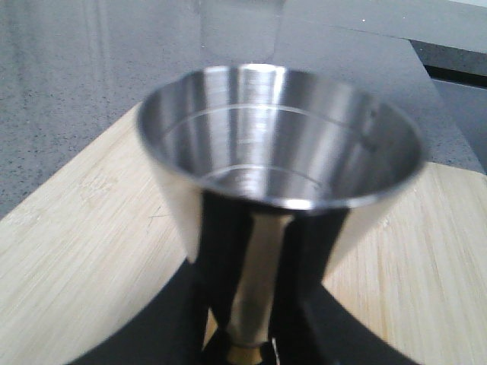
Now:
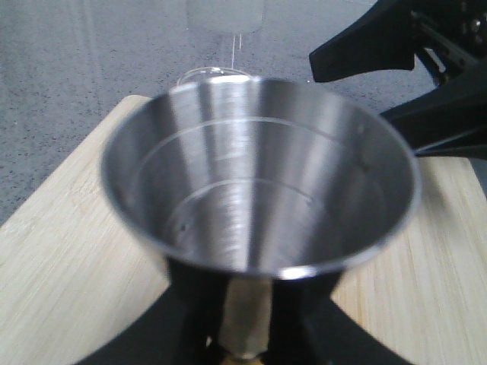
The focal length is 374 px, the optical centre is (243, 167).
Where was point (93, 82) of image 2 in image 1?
[107, 88]
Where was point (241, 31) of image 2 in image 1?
[255, 51]
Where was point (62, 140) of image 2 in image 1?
[73, 140]
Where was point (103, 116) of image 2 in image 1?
[115, 120]
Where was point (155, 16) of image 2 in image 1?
[171, 34]
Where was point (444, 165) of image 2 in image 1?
[465, 182]
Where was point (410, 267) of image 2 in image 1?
[436, 280]
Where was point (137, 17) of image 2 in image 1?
[154, 33]
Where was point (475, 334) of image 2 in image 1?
out of view
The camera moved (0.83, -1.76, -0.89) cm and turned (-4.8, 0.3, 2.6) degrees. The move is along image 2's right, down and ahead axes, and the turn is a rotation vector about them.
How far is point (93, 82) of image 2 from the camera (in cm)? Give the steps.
Same point in image 1: (107, 88)
Lens distortion: small
Corrected for the turn = (107, 88) rotated by (4.8, -0.3, -2.6) degrees = (98, 61)
Parallax in y = 61 - 82 = -21 px
Pixels from centre = 61 - 167 = -106 px
Depth = (focal length * move down - pixels from centre * move ahead) / parallax = (374 * (-1.76) - (-106) * (-0.89)) / (-21) = (-658.24 - 94.34) / (-21) = -752.58 / (-21) = 35.8 cm
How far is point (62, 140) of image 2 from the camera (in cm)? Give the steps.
Same point in image 1: (73, 140)
Lens distortion: small
Corrected for the turn = (73, 140) rotated by (4.8, -0.3, -2.6) degrees = (67, 116)
Parallax in y = 116 - 140 = -24 px
Pixels from centre = 116 - 167 = -51 px
Depth = (focal length * move down - pixels from centre * move ahead) / parallax = (374 * (-1.76) - (-51) * (-0.89)) / (-24) = (-658.24 - 45.39) / (-24) = -703.63 / (-24) = 29.3 cm
